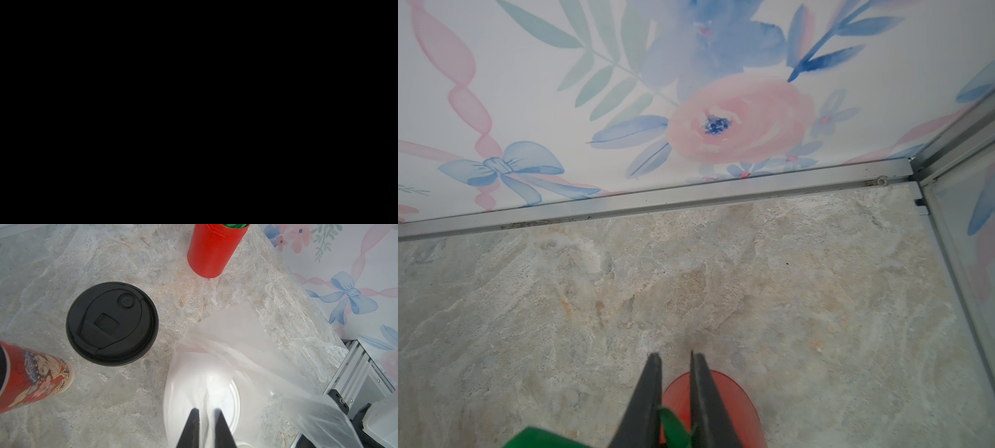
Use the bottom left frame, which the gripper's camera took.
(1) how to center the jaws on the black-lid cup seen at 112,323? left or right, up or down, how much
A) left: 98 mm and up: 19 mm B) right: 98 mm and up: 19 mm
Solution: A)
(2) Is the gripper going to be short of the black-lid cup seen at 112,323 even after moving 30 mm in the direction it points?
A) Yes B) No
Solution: A)
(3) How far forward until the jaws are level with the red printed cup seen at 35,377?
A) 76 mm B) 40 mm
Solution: A)
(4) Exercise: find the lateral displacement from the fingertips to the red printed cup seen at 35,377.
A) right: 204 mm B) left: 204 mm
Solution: B)
